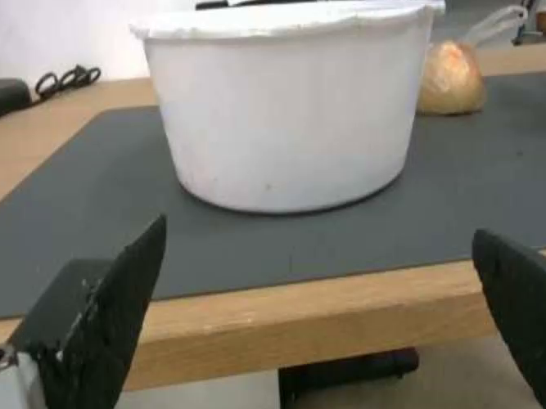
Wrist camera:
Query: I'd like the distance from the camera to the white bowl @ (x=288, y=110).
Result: About 24.5 centimetres.
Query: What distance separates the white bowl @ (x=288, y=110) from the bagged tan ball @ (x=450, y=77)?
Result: About 26.2 centimetres.
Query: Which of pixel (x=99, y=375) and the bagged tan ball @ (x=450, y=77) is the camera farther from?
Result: The bagged tan ball @ (x=450, y=77).
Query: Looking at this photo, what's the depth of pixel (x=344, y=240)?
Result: About 25.7 centimetres.
